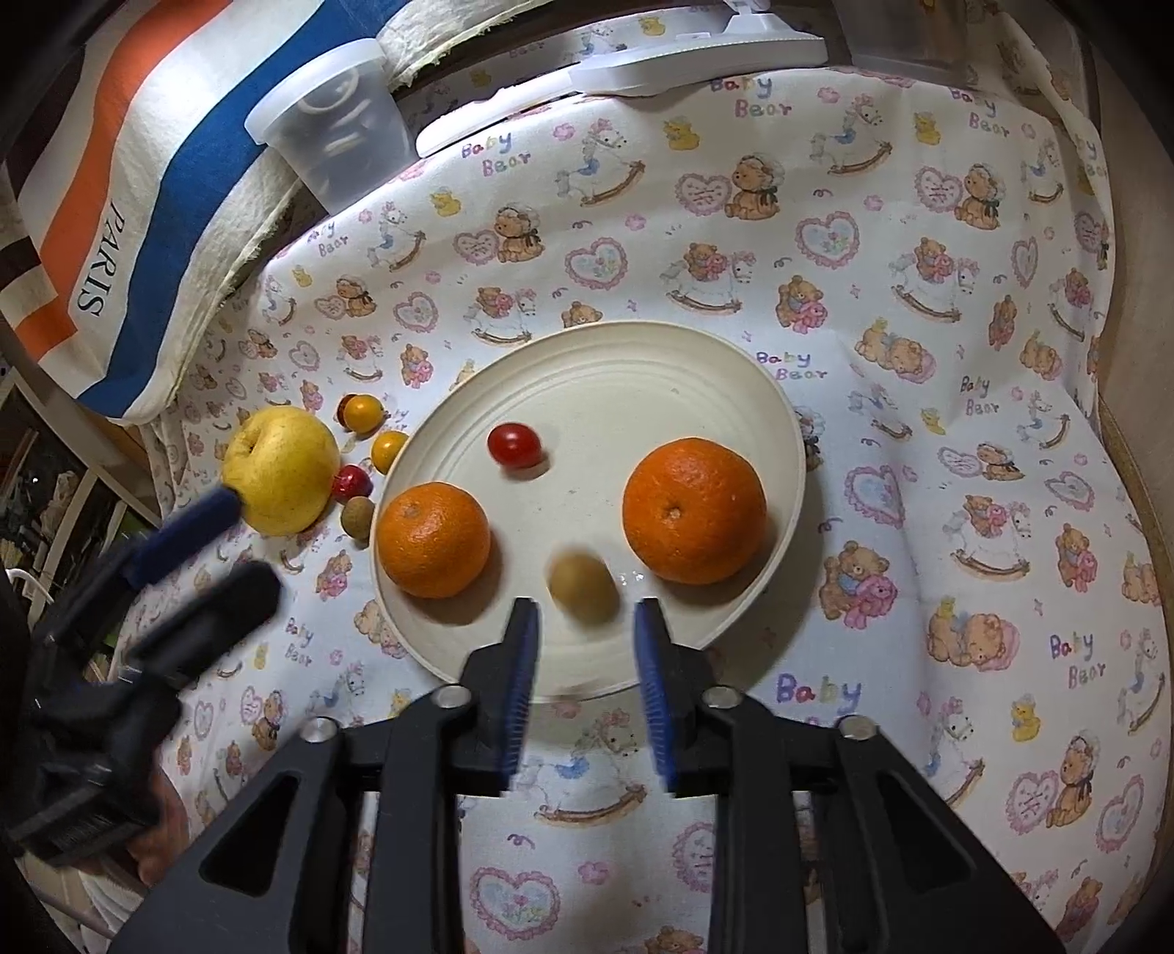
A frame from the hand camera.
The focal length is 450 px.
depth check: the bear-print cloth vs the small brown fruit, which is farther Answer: It's the bear-print cloth.
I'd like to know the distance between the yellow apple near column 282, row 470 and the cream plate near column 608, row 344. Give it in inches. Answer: ~8.1 in
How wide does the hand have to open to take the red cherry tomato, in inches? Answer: Probably around 1.0 in.
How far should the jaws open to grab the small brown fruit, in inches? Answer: It's about 1.3 in across.
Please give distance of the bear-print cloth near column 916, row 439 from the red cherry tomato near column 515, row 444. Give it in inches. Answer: Somewhere around 8.2 in.
